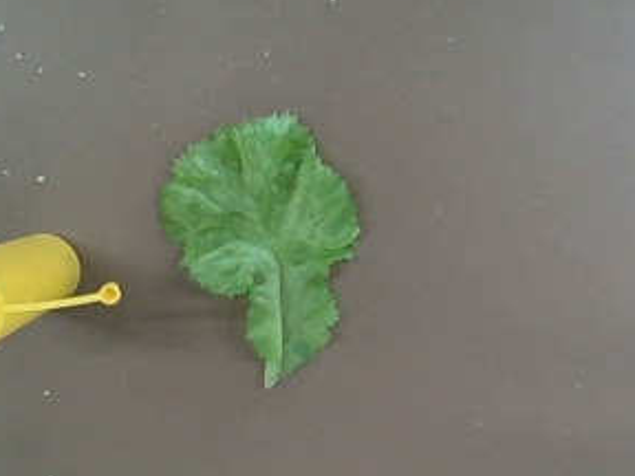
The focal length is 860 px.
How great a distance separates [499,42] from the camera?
1.756 feet

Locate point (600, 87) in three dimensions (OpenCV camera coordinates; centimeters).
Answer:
(17.6, -9.4, 53.8)

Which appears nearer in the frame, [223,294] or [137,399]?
[223,294]

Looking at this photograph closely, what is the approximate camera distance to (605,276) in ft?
1.808

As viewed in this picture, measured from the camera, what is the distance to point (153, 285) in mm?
553

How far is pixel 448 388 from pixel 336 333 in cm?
8.3

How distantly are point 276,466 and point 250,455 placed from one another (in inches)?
0.76

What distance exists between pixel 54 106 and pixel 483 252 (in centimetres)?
28.8

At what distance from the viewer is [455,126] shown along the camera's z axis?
54.1 cm

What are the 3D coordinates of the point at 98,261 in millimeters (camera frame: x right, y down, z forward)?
(-142, 15, 552)

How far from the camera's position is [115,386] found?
0.561m

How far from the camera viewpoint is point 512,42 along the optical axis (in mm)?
535

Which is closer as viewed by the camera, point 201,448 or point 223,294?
point 223,294

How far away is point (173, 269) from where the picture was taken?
552mm

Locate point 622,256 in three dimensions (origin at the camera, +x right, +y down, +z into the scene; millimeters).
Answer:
(196, 13, 550)

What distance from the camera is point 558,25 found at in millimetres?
534

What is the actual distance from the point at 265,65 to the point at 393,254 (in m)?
0.144

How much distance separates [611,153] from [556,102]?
0.048 metres

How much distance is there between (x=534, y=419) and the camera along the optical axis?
56.2cm

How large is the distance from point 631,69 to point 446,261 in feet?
0.541
